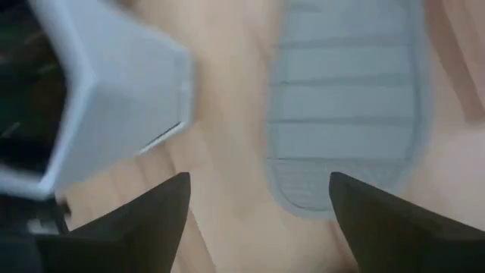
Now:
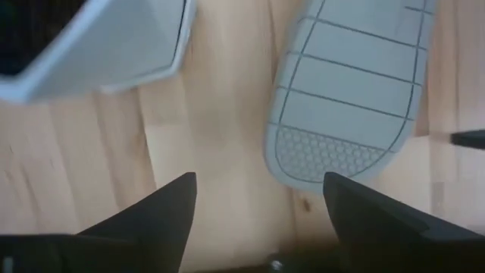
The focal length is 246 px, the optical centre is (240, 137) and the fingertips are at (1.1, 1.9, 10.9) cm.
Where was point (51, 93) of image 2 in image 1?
[76, 176]
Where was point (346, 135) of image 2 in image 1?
[349, 153]
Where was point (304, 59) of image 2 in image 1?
[282, 88]
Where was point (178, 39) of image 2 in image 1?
[180, 98]
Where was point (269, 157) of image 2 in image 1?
[273, 191]
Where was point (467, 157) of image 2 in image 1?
out of view
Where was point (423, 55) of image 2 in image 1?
[424, 45]
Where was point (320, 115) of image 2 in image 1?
[314, 140]
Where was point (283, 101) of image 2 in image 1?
[270, 134]
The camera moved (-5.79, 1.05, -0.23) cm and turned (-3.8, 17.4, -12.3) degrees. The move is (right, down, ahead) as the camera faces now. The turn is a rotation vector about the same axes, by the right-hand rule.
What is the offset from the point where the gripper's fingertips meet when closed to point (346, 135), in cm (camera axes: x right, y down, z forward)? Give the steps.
Match in image 1: (349, 153)
Lens distortion: small
Without the rotation = (349, 153) rotated by (3.8, -17.4, 12.3) degrees = (265, 149)
Parallax in x = 265 - 346 = -81 px
Pixels from centre = 265 - 240 = 25 px
Depth = (focal length × move right - pixels from centre × move ahead) / parallax = (246 × (-5.79) - 25 × (-0.23)) / (-81) = (-1424.34 - (-5.75)) / (-81) = -1418.59 / (-81) = 17.5 cm
Right of the camera = (x - centre x) × depth / focal length = (346 - 240) × 17.5 / 246 = 7.5 cm
Down from the camera = (y - centre y) × depth / focal length = (135 - 137) × 17.5 / 246 = -0.1 cm
From the fingertips = (right, down, depth) - fingertips = (7.5, -0.1, 17.5) - (1.1, 1.9, 10.9) = (6.4, -2.0, 6.6) cm
Between the fingers? no
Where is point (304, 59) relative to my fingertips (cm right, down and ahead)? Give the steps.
Match in image 1: (282, 88)
Lens distortion: small
Without the rotation = (282, 88) rotated by (3.8, -17.4, 12.3) degrees = (219, 74)
Parallax in x = 219 - 304 = -85 px
Pixels from centre = 219 - 240 = -21 px
Depth = (focal length × move right - pixels from centre × move ahead) / parallax = (246 × (-5.79) - (-21) × (-0.23)) / (-85) = (-1424.34 - 4.83) / (-85) = -1429.17 / (-85) = 16.8 cm
Right of the camera = (x - centre x) × depth / focal length = (304 - 240) × 16.8 / 246 = 4.4 cm
Down from the camera = (y - centre y) × depth / focal length = (59 - 137) × 16.8 / 246 = -5.3 cm
From the fingertips = (right, down, depth) - fingertips = (4.4, -5.3, 16.8) - (1.1, 1.9, 10.9) = (3.3, -7.2, 5.9) cm
Between the fingers? no
